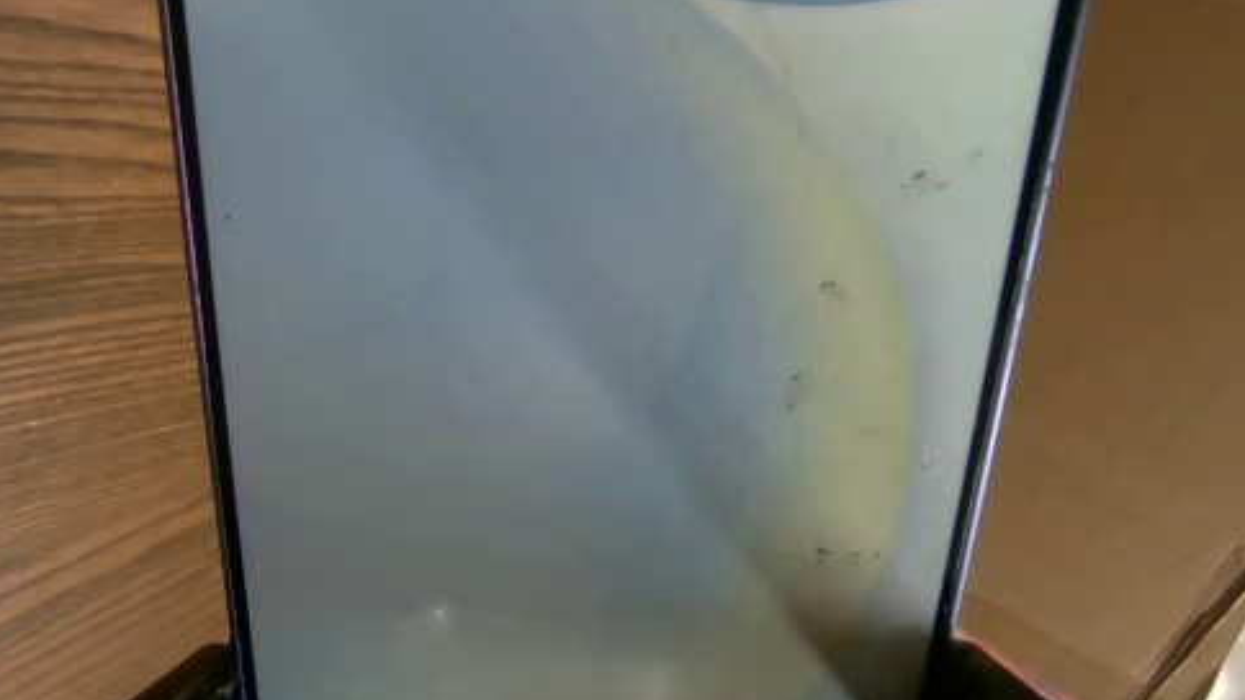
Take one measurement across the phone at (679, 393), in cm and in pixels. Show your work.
Actual size ≈ 7.6 cm
Edge pixels: (207, 393), (1001, 393)
Size in the image = 1001 − 207 = 794 px
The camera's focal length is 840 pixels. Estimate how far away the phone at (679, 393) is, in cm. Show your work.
Distance = focal length × actual size ÷ size in the image = 840 × 7.6 ÷ 794 = 8.0 cm
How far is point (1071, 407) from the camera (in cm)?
76.7
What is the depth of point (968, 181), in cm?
7.4
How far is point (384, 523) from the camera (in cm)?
8.4
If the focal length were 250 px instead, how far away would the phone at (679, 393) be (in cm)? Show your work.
Distance = focal length × actual size ÷ size in the image = 250 × 7.6 ÷ 794 = 2.4 cm
